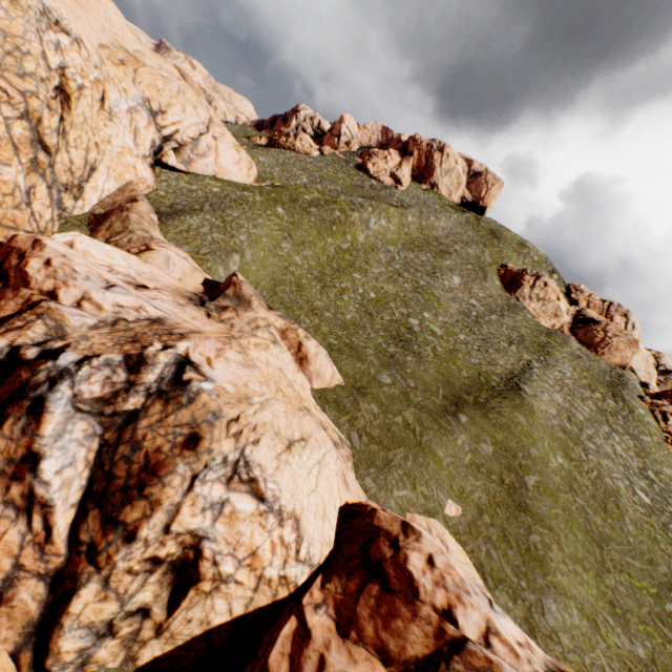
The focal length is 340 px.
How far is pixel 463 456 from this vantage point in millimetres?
22531

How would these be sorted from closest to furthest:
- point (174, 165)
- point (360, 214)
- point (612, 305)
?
point (174, 165), point (360, 214), point (612, 305)

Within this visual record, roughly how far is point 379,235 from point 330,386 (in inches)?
1294

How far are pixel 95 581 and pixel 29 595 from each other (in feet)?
5.08

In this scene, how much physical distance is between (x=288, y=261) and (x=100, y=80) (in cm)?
1938

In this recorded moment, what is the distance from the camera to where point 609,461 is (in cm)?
3016

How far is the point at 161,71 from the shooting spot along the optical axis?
3250 cm

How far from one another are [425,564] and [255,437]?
6.74 meters

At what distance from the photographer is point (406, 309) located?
3981cm

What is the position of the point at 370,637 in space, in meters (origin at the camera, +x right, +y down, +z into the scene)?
(0.94, 8.32, 9.26)

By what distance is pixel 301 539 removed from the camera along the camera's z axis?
10766 mm

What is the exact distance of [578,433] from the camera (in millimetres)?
31219

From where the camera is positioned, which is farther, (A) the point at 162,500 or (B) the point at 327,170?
(B) the point at 327,170

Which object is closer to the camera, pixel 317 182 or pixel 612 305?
pixel 317 182

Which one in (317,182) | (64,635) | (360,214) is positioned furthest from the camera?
(317,182)

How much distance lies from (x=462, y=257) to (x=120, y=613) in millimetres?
62022

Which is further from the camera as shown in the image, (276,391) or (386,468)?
(386,468)

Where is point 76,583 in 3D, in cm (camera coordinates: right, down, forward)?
(-637, 606, 823)

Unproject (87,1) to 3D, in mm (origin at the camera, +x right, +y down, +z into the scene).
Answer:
(-22033, -29673, 29812)

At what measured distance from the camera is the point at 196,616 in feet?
30.7

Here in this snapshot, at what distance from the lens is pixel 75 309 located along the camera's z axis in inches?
480

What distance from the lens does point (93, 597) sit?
830 cm

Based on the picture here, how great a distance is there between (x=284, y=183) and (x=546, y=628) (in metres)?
63.4
